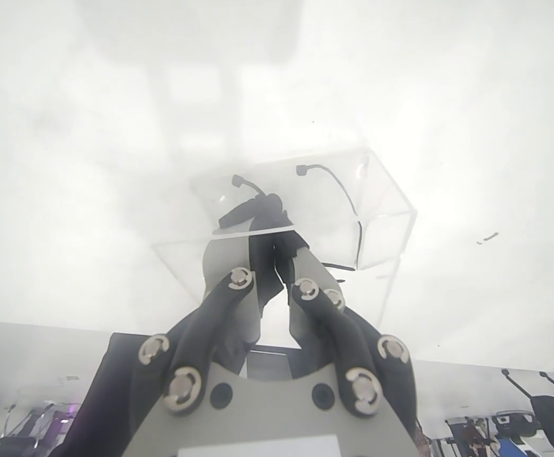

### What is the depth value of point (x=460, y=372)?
Approx. 102.2 inches

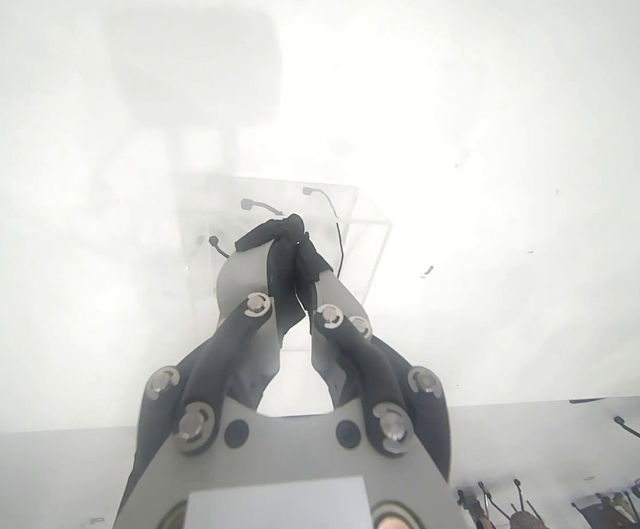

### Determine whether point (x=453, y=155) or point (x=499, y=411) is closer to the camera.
Point (x=453, y=155)

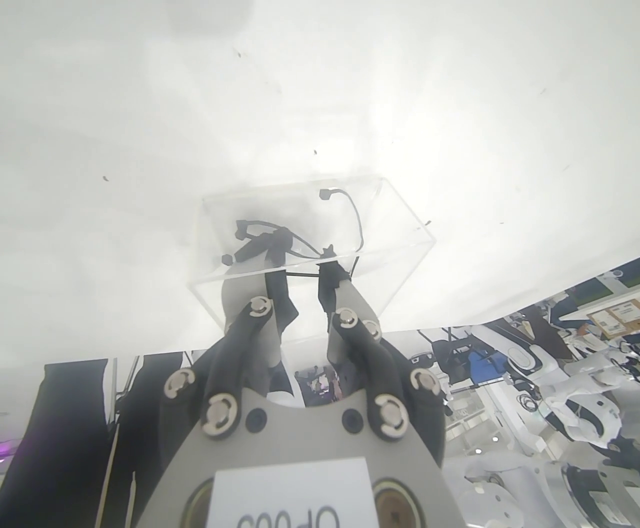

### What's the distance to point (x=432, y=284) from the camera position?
Approx. 9.8 inches

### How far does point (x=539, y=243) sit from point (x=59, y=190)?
Approx. 14.2 inches

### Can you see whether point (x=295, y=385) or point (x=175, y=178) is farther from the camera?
Point (x=295, y=385)

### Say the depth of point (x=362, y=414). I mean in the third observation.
Approx. 2.5 inches

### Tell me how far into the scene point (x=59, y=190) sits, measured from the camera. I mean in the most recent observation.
Approx. 3.2 inches

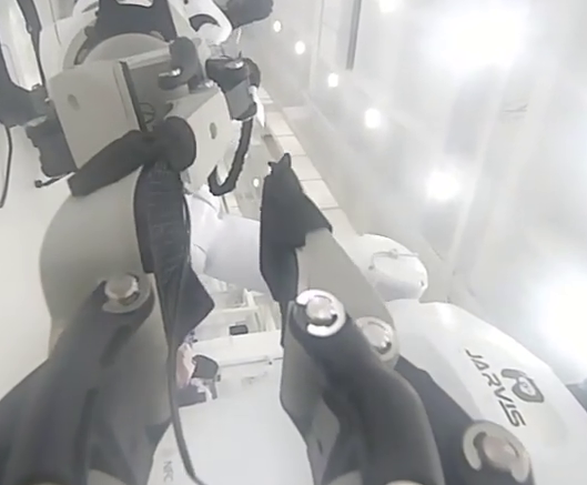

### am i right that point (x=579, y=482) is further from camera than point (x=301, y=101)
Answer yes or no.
No

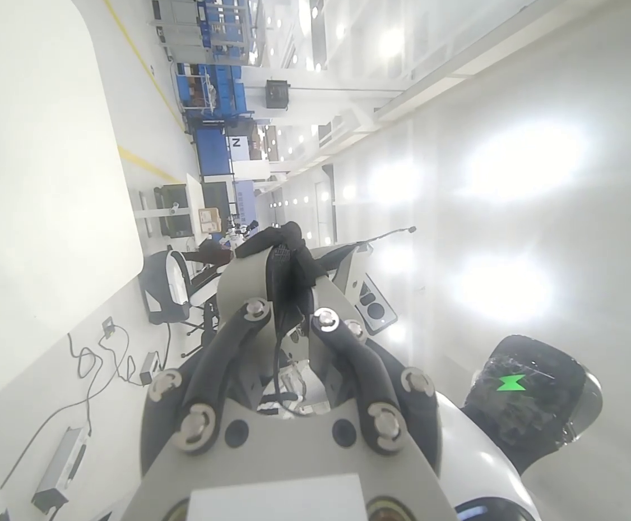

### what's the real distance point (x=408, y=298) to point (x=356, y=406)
Approx. 219.4 inches

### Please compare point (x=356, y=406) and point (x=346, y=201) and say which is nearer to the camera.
Point (x=356, y=406)

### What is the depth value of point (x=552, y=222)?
Approx. 134.6 inches

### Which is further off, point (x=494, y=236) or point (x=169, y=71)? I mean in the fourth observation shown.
Point (x=494, y=236)

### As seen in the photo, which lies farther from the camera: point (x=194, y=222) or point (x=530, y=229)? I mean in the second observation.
Point (x=530, y=229)

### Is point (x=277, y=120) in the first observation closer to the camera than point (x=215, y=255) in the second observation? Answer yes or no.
Yes

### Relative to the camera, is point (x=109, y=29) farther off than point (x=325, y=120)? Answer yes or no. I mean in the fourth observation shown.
No

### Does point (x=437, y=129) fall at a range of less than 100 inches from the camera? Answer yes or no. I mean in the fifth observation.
No

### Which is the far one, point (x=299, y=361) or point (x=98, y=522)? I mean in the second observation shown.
Point (x=98, y=522)

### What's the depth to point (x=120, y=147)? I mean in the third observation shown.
Approx. 2.9 inches

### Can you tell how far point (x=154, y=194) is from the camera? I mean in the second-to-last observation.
Approx. 4.8 inches

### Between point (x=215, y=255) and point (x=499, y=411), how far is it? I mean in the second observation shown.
Approx. 105.0 inches

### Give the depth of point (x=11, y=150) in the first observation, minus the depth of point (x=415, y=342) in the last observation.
-198.6 inches

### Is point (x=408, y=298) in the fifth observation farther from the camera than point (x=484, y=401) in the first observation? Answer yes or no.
Yes

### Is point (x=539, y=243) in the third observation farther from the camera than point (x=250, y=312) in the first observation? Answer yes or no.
Yes

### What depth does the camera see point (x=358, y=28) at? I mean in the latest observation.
Approx. 209.3 inches

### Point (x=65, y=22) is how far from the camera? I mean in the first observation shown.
Approx. 3.0 inches

